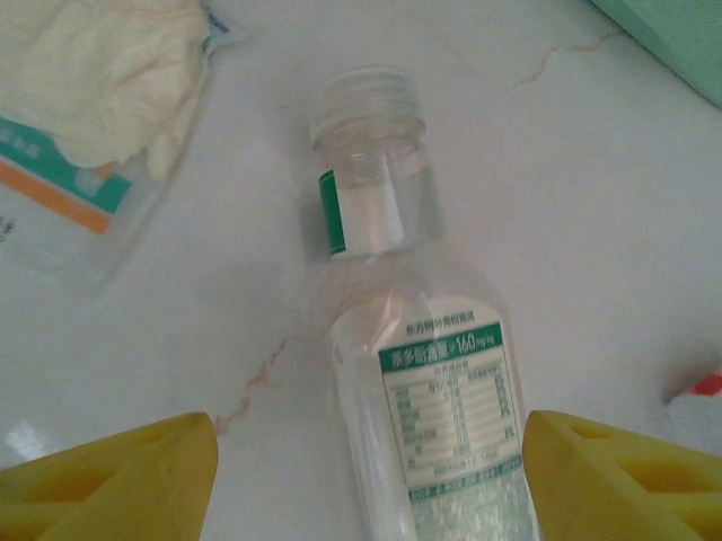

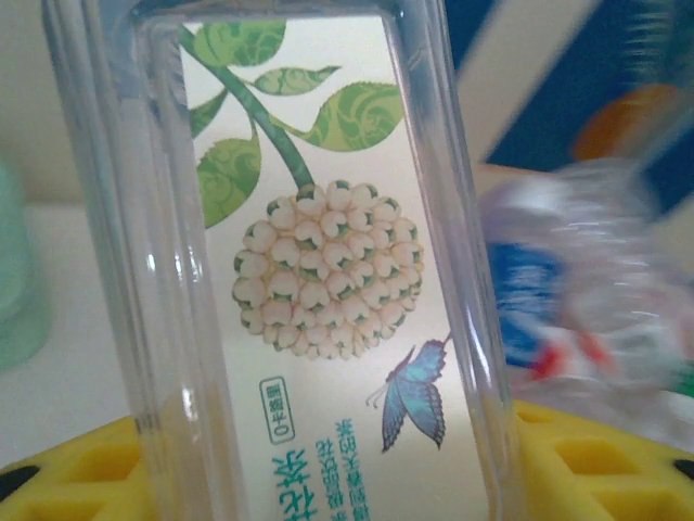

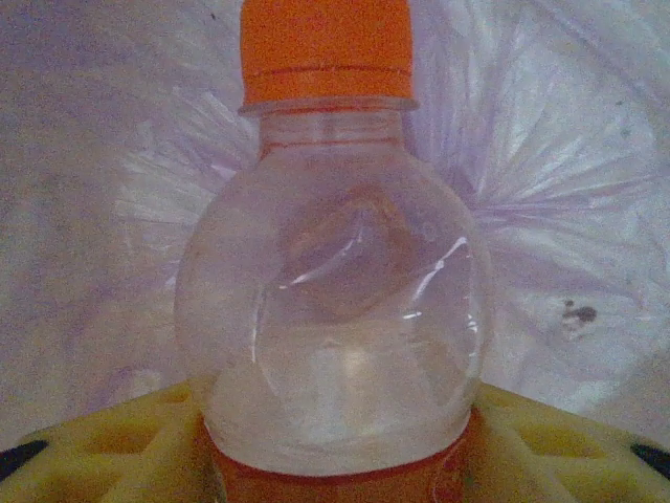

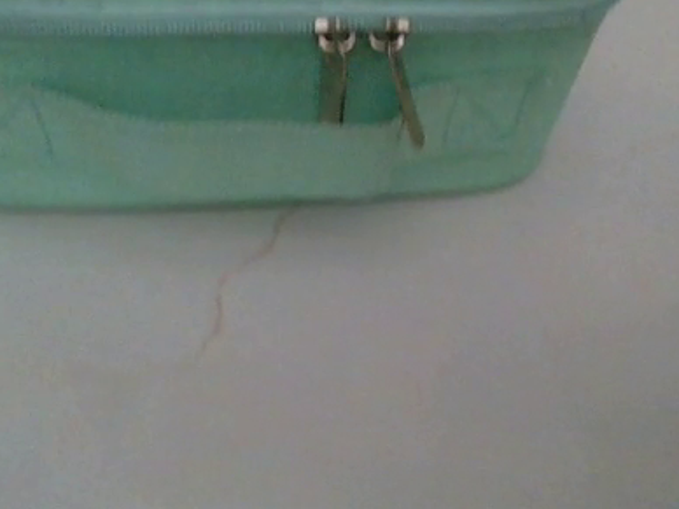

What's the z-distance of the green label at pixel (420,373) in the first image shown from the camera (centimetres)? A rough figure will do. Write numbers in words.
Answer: twelve centimetres
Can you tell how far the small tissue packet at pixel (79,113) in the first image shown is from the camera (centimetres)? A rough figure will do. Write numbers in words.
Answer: fifteen centimetres
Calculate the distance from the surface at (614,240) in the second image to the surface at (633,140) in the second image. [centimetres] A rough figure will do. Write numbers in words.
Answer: fifty-five centimetres
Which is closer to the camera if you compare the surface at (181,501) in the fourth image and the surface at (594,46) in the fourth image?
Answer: the surface at (181,501) in the fourth image
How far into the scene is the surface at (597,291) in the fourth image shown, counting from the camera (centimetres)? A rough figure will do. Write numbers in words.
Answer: twenty-five centimetres
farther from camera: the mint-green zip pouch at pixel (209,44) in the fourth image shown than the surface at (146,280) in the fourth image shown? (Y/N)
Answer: N
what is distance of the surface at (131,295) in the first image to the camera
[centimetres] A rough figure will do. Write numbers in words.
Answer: sixteen centimetres
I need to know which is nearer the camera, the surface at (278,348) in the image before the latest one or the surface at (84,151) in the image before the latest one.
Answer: the surface at (278,348) in the image before the latest one
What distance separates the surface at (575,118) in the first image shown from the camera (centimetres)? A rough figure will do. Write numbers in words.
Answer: twenty-two centimetres
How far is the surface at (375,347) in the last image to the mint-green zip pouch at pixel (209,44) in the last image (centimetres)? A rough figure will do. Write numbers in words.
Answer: eleven centimetres
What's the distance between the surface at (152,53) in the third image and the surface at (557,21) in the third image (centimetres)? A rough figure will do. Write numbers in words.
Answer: twelve centimetres
